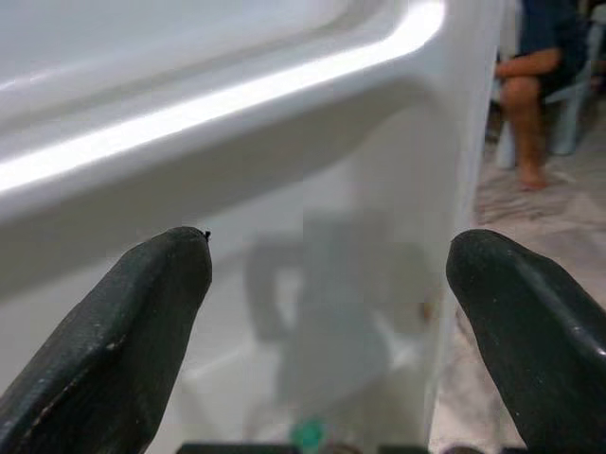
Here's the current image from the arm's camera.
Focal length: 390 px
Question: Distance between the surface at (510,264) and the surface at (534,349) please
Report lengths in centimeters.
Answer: I'd say 1.7 centimeters.

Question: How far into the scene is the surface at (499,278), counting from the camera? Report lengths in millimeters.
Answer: Roughly 81 millimeters.

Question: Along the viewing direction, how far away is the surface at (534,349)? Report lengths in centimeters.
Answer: Looks like 7.0 centimeters.

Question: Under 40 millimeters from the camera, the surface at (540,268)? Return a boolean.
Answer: False

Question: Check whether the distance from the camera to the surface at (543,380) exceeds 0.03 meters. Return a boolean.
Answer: True

